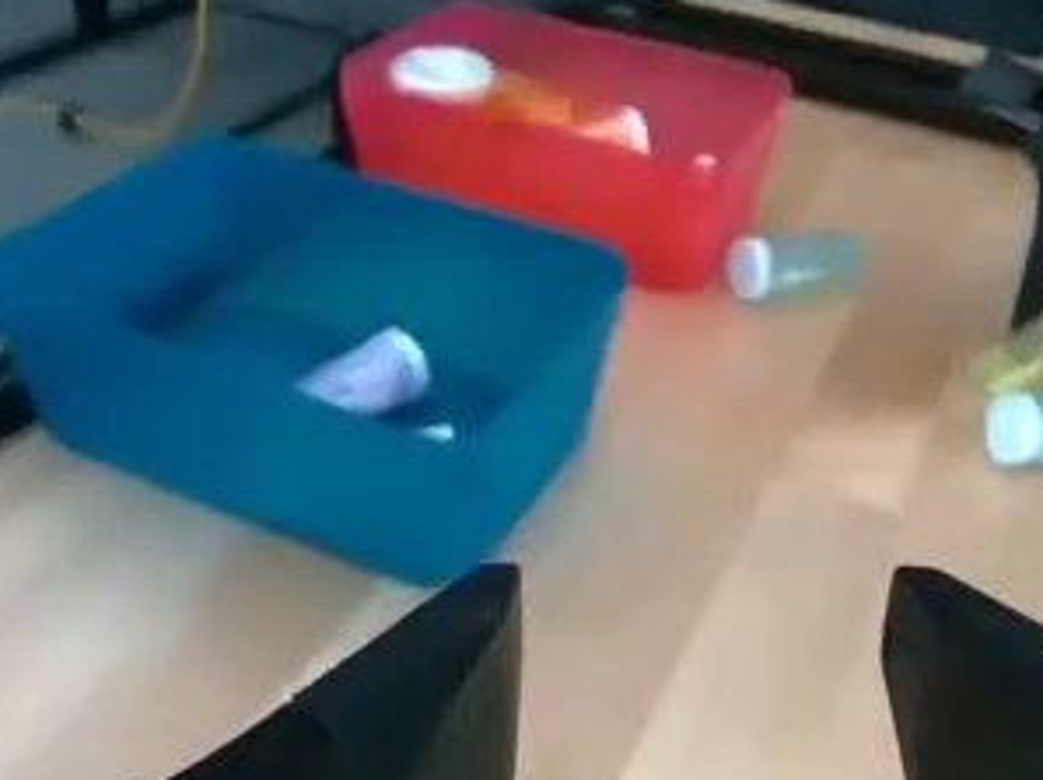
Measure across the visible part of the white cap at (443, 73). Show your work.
Physical size ≈ 4.7 cm
Edge pixels: (390, 73), (495, 73)
Size in the image = 495 − 390 = 105 px
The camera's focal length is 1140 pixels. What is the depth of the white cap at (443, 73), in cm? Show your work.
Distance = focal length × physical size / size in the image = 1140 × 4.7 / 105 = 51.0 cm
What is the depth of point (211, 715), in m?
0.307
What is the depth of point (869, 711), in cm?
33.0
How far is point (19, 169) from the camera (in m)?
2.423
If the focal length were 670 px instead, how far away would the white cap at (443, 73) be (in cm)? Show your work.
Distance = focal length × physical size / size in the image = 670 × 4.7 / 105 = 30.0 cm
